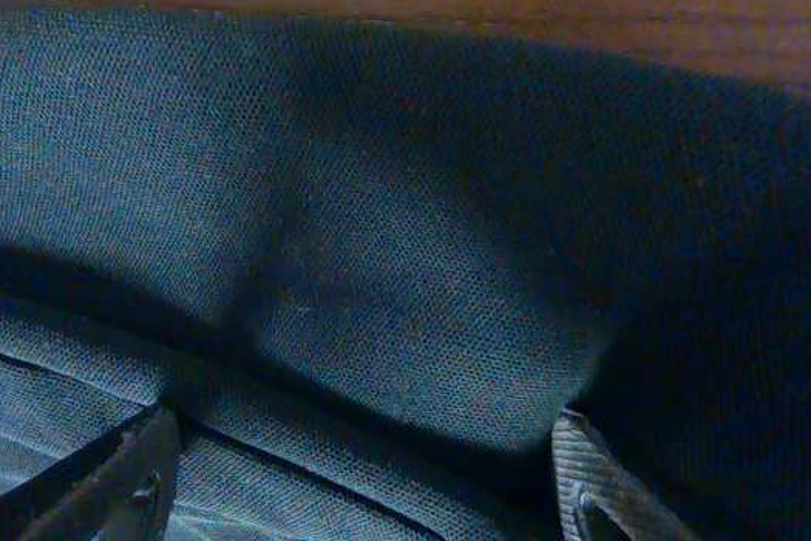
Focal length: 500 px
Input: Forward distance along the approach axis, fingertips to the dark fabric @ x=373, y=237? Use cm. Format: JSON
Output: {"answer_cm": 0.6}
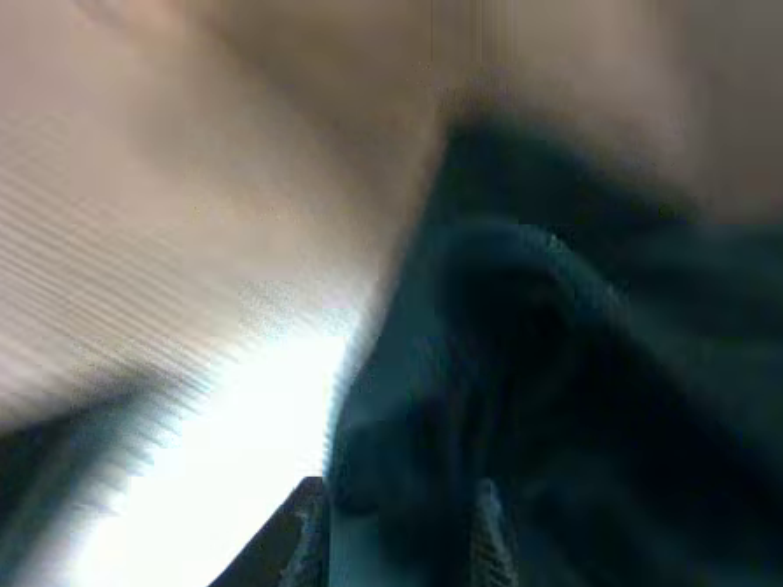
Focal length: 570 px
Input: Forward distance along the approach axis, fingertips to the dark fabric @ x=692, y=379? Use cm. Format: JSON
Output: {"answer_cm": 10.3}
